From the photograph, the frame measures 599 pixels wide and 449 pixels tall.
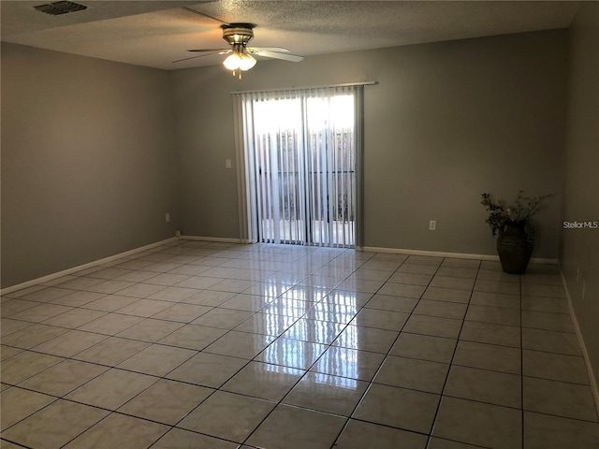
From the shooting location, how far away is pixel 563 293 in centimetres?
399

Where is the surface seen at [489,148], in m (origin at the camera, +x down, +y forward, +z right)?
(-0.82, 4.98, 2.04)

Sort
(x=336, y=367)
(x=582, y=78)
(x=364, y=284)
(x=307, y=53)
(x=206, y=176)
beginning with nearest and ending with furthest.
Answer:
(x=336, y=367) → (x=582, y=78) → (x=364, y=284) → (x=307, y=53) → (x=206, y=176)

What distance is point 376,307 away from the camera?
3805 mm

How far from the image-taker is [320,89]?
5.66m

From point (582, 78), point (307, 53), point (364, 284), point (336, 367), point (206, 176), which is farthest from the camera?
point (206, 176)

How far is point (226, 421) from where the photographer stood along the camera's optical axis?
2.30 meters

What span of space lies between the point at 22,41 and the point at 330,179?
350 cm

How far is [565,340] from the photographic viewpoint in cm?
308

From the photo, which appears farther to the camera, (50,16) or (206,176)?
(206,176)

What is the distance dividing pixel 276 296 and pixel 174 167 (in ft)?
10.7

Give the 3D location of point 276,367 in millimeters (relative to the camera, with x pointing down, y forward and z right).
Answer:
(879, 2854, -141)

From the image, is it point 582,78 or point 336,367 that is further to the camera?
point 582,78

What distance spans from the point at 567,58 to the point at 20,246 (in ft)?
18.6

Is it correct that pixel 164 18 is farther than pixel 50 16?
Yes

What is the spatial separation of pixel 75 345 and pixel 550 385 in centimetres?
303

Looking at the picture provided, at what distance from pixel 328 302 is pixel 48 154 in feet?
10.7

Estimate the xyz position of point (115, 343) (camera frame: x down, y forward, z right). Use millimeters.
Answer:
(840, 3262, -1294)

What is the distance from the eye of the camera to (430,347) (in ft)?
9.98

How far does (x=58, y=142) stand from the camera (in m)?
4.90

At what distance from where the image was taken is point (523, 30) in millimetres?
4586

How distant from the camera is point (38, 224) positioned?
15.5 feet

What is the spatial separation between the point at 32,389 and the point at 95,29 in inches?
119
